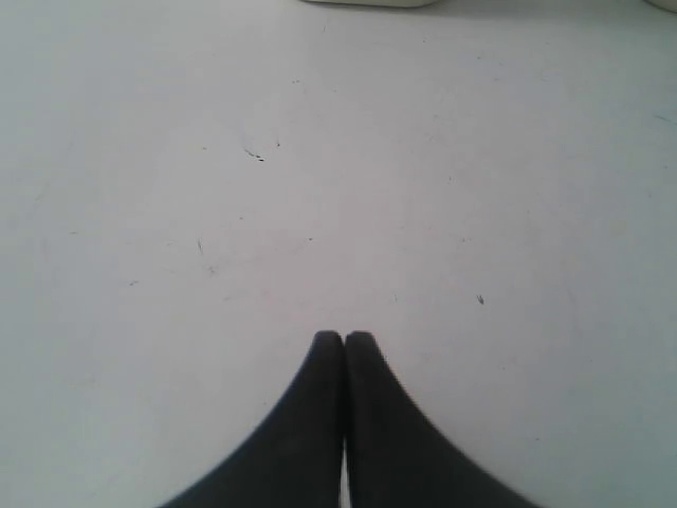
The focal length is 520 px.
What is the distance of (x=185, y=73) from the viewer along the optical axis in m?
0.350

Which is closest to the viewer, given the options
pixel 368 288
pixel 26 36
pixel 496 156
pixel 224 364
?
pixel 224 364

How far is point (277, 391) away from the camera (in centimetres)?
21.1

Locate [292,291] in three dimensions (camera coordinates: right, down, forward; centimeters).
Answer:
(-2.1, 2.9, 24.3)

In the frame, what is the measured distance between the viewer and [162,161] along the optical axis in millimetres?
295

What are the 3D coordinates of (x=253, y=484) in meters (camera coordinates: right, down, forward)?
(-0.010, 0.030, 0.063)

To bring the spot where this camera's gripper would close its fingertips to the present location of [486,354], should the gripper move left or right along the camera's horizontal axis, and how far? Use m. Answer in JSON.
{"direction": "right", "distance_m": 0.064}

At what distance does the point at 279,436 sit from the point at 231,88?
11.81 inches

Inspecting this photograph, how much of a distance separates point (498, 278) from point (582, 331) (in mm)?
43

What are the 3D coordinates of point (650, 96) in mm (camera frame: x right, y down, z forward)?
(217, -92, 363)

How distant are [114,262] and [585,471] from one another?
0.717 feet

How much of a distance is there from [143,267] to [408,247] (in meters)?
0.130

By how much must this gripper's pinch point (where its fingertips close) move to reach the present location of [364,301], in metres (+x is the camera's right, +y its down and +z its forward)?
(0.011, 0.001, 0.123)

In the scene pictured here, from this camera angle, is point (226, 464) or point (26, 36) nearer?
point (226, 464)

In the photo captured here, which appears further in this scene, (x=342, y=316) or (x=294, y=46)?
(x=294, y=46)

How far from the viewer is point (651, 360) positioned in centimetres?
23.2

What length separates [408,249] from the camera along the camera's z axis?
264mm

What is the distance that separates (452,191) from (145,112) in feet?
0.628

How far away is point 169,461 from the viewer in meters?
0.192

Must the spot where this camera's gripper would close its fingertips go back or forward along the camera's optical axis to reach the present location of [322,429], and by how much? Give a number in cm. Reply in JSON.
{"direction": "back", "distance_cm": 4.2}

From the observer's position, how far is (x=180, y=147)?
0.303 metres

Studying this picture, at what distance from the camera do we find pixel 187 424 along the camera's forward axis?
0.201 meters

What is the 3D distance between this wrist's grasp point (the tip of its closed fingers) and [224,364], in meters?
0.111

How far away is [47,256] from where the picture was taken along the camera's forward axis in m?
0.248

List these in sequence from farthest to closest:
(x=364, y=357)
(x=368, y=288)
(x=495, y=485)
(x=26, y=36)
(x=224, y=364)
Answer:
1. (x=26, y=36)
2. (x=368, y=288)
3. (x=224, y=364)
4. (x=364, y=357)
5. (x=495, y=485)

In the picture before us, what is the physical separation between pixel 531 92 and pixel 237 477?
35.0 centimetres
